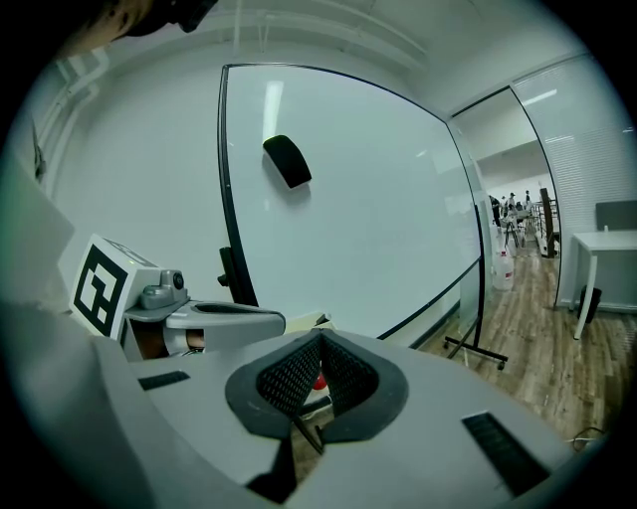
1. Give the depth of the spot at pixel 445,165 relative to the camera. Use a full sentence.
The camera's distance to the spot at pixel 445,165 comes out to 0.557 m.
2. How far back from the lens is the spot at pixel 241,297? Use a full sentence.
From the viewpoint of this photo, the spot at pixel 241,297 is 0.251 m away.
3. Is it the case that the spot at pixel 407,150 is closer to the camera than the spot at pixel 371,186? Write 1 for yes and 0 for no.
0
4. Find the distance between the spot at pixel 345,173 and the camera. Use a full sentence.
The camera is separated from the spot at pixel 345,173 by 0.349 m.
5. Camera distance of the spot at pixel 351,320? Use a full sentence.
In this image, the depth of the spot at pixel 351,320 is roughly 0.341 m.
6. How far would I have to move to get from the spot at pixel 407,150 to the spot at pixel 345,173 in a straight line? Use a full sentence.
The real-world distance between the spot at pixel 407,150 and the spot at pixel 345,173 is approximately 0.327 m.
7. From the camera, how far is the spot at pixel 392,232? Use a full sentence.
The range from the camera to the spot at pixel 392,232 is 0.395 m.
